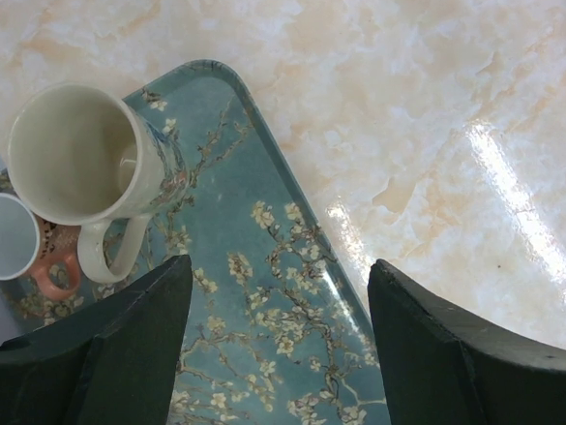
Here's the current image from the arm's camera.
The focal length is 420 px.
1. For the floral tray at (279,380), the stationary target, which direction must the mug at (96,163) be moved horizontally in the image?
right
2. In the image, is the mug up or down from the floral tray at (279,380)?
up
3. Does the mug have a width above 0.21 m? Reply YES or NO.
NO
